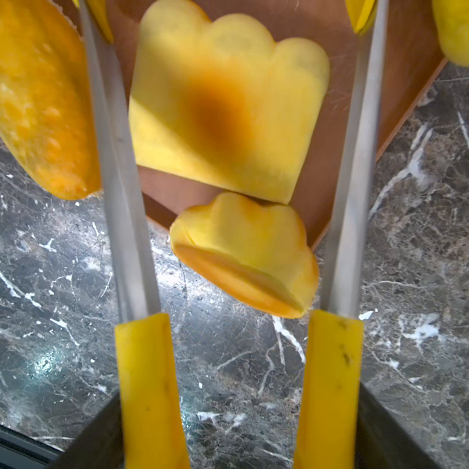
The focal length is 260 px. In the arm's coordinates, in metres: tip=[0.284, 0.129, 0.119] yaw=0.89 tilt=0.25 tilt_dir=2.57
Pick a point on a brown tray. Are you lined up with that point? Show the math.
Brown tray: pixel (317, 20)
Where the gripper would land: (247, 271)
Error right in the picture ≈ 0.040 m
Error up in the picture ≈ 0.153 m
Picture right, in the arm's axes = (cos(yaw), sin(yaw)) = (cos(0.89), sin(0.89)) = (0.629, 0.777)
Picture up, in the arm's axes = (-sin(yaw), cos(yaw)) = (-0.777, 0.629)
Move = error right × picture right + error up × picture up = 0.040 × (0.629, 0.777) + 0.153 × (-0.777, 0.629) = (-0.094, 0.127) m
Goal = tip + move = (0.284, 0.129) + (-0.094, 0.127) = (0.190, 0.256) m
Distance to move = √((-0.094)² + 0.127²) = 0.158 m
Lined up (within 0.02 m)? 0.158 ≥ 0.02, so no
